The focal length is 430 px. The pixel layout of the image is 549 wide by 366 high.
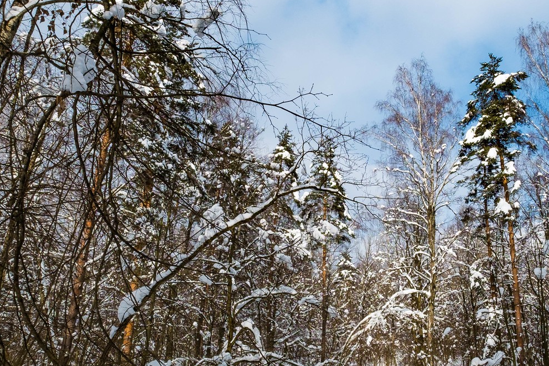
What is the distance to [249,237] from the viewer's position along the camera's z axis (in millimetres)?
10236

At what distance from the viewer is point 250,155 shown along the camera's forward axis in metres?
3.46

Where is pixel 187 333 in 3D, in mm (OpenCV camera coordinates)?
(-2506, 4535, 12904)

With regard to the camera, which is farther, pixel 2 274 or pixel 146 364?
pixel 146 364

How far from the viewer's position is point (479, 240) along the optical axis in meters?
14.0

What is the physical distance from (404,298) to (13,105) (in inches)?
585

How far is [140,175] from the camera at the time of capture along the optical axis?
2.02 meters

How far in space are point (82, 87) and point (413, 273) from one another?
43.0ft

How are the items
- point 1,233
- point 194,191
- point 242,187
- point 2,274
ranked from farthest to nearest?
point 242,187, point 1,233, point 194,191, point 2,274

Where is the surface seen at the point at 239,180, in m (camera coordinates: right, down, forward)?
(-0.37, 0.00, 5.31)

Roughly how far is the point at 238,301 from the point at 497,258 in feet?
24.2

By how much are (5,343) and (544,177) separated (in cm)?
1329

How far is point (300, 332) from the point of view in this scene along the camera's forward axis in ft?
69.7

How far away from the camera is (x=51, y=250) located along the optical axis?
2608 mm

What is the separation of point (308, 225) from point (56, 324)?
10.00 metres

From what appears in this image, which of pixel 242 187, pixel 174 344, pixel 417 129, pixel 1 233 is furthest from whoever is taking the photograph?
pixel 417 129

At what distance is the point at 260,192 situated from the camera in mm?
6674

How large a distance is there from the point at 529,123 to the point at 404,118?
13.1ft

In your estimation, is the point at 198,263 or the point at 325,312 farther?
the point at 325,312

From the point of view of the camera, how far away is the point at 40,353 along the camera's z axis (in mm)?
2924

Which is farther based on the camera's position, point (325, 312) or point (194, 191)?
point (325, 312)

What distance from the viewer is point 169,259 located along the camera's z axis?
2937 mm

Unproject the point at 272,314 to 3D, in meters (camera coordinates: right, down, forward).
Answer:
(-0.01, 4.67, 14.81)
